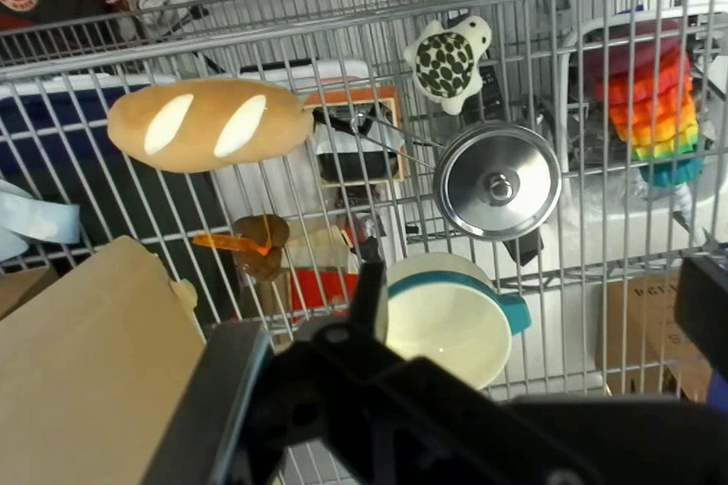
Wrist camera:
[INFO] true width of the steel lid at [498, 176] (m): 0.095
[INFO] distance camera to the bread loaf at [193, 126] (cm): 35.6
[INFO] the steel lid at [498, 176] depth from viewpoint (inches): 16.1
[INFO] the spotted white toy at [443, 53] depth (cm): 37.2
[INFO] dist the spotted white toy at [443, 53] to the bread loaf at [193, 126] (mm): 175
